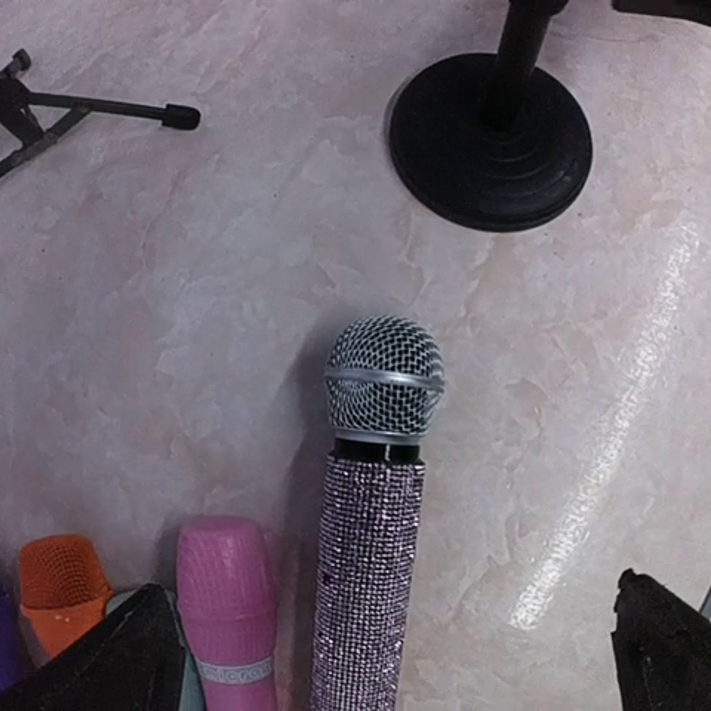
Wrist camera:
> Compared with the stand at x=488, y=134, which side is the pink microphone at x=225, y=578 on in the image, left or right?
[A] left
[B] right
A
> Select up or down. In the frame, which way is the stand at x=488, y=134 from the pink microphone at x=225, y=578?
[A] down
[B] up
B
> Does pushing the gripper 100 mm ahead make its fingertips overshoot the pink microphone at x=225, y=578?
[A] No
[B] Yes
B
